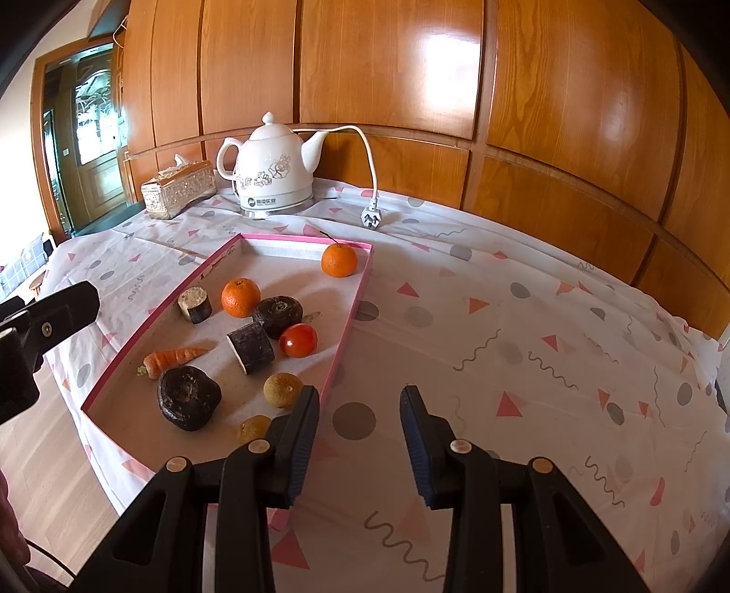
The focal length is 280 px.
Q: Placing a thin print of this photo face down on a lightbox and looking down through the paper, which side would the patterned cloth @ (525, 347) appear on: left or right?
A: left
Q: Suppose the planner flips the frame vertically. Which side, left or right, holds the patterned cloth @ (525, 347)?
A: right
